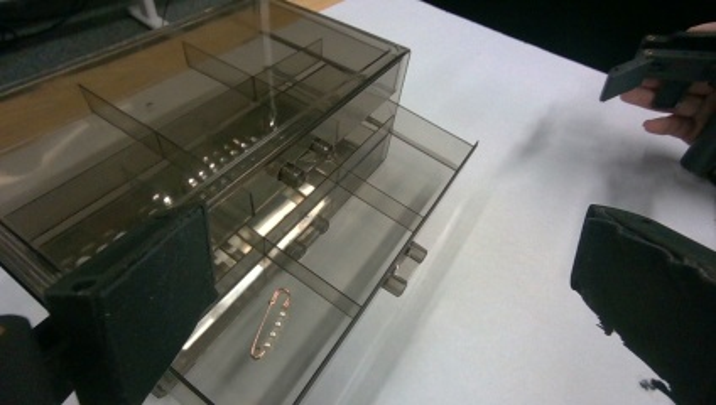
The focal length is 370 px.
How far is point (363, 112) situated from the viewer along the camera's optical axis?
0.754 feet

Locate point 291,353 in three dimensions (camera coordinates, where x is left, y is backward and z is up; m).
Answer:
(0.039, -0.213, -0.088)

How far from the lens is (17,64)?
4.318 feet

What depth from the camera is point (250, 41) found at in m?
0.28

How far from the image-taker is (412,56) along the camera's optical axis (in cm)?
45.5

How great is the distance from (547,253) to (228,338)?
0.778 ft

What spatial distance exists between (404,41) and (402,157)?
0.22 meters

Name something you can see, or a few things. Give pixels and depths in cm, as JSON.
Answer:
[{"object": "copper safety pin", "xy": [271, 323], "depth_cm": 22.2}]

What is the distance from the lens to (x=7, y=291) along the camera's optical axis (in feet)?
0.70

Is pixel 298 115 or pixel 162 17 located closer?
pixel 298 115

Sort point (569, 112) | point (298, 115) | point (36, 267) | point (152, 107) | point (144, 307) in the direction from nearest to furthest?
point (144, 307), point (36, 267), point (298, 115), point (152, 107), point (569, 112)

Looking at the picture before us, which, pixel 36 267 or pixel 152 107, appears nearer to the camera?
pixel 36 267

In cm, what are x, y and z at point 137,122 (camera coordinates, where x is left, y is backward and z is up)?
(11.4, -18.9, 4.2)

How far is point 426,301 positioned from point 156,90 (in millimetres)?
223

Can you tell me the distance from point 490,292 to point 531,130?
21.0 centimetres

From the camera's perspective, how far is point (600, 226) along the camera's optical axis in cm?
7.6

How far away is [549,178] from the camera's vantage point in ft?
1.12

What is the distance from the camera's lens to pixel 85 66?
0.20 m
